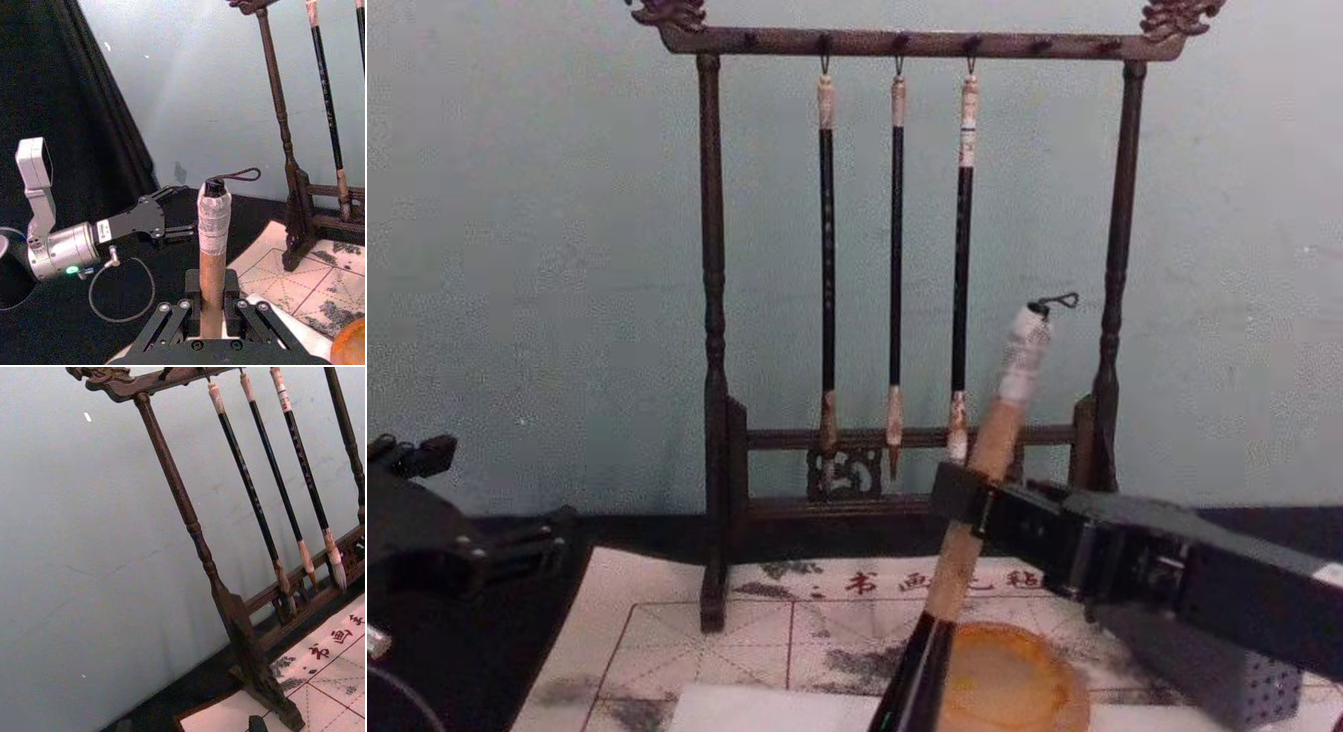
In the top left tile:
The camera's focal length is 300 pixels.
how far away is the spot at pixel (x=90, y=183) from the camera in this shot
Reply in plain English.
The range from the camera to the spot at pixel (x=90, y=183) is 95.3 centimeters.
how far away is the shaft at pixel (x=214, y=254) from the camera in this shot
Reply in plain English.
The range from the camera to the shaft at pixel (x=214, y=254) is 13.1 centimeters.
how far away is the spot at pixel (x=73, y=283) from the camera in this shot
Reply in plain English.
The range from the camera to the spot at pixel (x=73, y=283) is 61.2 centimeters.
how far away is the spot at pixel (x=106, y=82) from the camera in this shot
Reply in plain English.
The range from the camera to the spot at pixel (x=106, y=82) is 93.8 centimeters.
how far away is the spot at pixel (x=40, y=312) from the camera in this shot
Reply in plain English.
The range from the camera to the spot at pixel (x=40, y=312) is 55.6 centimeters.
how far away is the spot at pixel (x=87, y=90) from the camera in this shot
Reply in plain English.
The range from the camera to the spot at pixel (x=87, y=90) is 93.3 centimeters.
